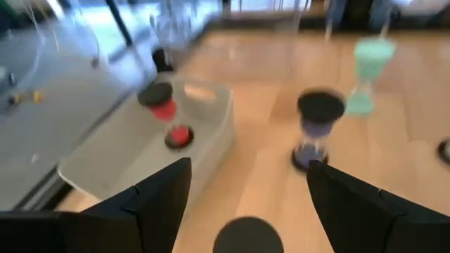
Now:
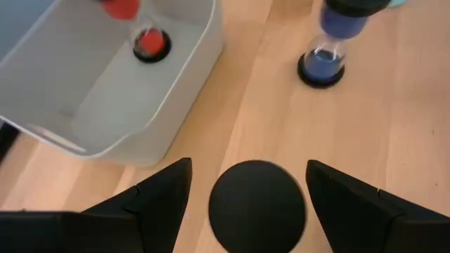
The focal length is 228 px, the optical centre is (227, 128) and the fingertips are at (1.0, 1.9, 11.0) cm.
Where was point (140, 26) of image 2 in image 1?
[172, 122]
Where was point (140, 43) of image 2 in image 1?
[171, 134]
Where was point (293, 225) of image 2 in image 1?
out of view
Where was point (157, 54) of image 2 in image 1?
[182, 142]
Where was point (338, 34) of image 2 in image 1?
[313, 134]
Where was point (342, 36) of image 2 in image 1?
[317, 136]
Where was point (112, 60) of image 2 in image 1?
[147, 146]
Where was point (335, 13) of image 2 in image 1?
[308, 121]
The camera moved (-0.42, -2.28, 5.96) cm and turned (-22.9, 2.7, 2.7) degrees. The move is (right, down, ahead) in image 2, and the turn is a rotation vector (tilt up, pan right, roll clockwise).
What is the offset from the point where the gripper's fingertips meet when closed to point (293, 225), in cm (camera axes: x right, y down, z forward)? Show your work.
In image 1: out of view, so can't triangulate
Depth by eye ~ 10.2 cm
Right of the camera = (x - centre x) * depth / focal length = (293 - 227) * 10.2 / 228 = 3.0 cm
Down from the camera = (y - centre y) * depth / focal length = (225 - 128) * 10.2 / 228 = 4.3 cm
Offset = (right, down, depth) - fingertips = (3.0, 4.3, 10.2) - (1.0, 1.9, 11.0) = (2.0, 2.4, -0.8) cm
Between the fingers? no
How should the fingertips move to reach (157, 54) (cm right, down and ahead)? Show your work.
In image 1: (182, 142)
Lens distortion: small
With the camera's turn undone = (182, 142) rotated by (22.9, -2.7, -2.7) degrees = (166, 50)
Shift in x = 166 - 157 = 9 px, too small to triangulate
Depth by eye ~ 26.7 cm
Right of the camera = (x - centre x) * depth / focal length = (157 - 227) * 26.7 / 228 = -8.2 cm
Down from the camera = (y - centre y) * depth / focal length = (54 - 128) * 26.7 / 228 = -8.7 cm
Offset = (right, down, depth) - fingertips = (-8.2, -8.7, 26.7) - (1.0, 1.9, 11.0) = (-9.2, -10.6, 15.7) cm
Between the fingers? no
